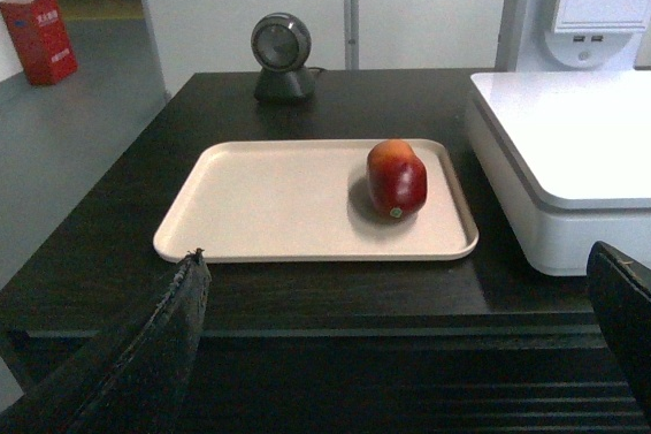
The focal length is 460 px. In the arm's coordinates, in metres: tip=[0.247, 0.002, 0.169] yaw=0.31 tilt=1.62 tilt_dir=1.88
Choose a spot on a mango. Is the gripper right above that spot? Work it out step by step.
Mango: at (398, 177)
Going straight down, the gripper lands: below the image
Gap right in the image: about 0.035 m
Gap up in the image: about 0.306 m
Image right, in the arm's axes = (cos(yaw), sin(yaw)) = (cos(0.31), sin(0.31)) = (0.952, 0.305)
Image up, in the arm's axes = (-sin(yaw), cos(yaw)) = (-0.305, 0.952)
Move = gap right * image right + gap up * image up = 0.035 * (0.952, 0.305) + 0.306 * (-0.305, 0.952) = (-0.060, 0.302) m
Goal = tip + move = (0.247, 0.002) + (-0.060, 0.302) = (0.187, 0.304) m
Length of the move = sqrt((-0.060)^2 + 0.302^2) = 0.308 m
Lined up (within 0.02 m)? 0.308 >= 0.02, so no
